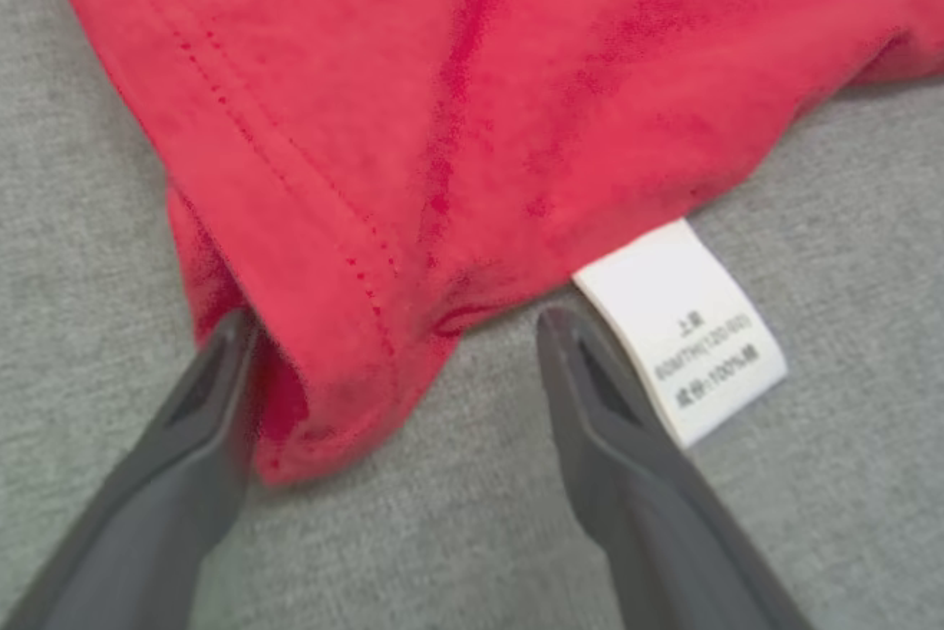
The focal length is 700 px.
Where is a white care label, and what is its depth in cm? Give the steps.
Pixel: (685, 330)
Edges: (628, 245), (738, 410)
Size in the image = √((738 − 628)² + (410 − 245)²) = 198 px
Physical size ≈ 3.2 cm
Distance from the camera = focal length × physical size ÷ size in the image = 700 × 3.2 ÷ 198 = 11.3 cm
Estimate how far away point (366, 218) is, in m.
0.106
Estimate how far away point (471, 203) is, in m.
0.117
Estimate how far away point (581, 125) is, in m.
0.128
